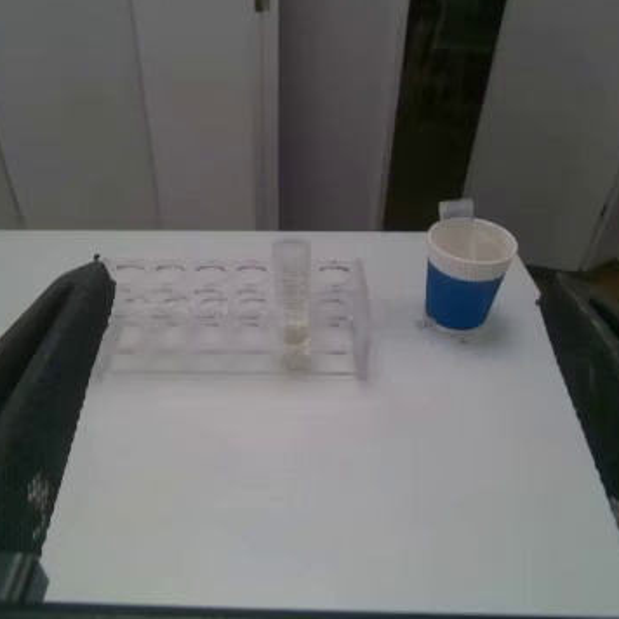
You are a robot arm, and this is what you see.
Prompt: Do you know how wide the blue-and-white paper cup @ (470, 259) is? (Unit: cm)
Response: About 6.3 centimetres.

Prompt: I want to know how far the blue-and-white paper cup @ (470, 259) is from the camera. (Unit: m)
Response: About 0.523 metres.

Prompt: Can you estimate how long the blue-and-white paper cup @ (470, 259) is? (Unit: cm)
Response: About 10.1 centimetres.

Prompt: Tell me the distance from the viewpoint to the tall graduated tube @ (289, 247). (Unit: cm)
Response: About 44.3 centimetres.

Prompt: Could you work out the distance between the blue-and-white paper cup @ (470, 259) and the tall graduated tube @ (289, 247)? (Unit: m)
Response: About 0.187 metres.

